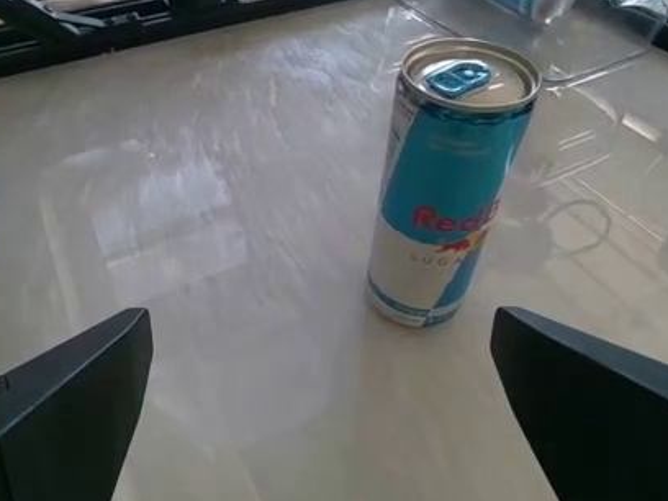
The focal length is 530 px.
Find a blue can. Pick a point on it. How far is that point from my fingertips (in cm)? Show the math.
Where the fingertips would meet: pixel (329, 329), depth ≈ 10.9 cm
Blue can: pixel (470, 82), depth ≈ 19.6 cm
Ahead = object depth - fingertip depth = 19.6 - 10.9 = 8.7 cm
Right of the fingertips ≈ 6.1 cm
Down from the fingertips ≈ -7.7 cm
Straight-line distance = sqrt(ahead^2 + right^2 + down^2) = sqrt(8.7^2 + 6.1^2 + (-7.7)^2) = 13.1 cm
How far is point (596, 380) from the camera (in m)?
0.076
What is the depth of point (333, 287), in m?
0.302
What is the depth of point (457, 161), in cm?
19.9
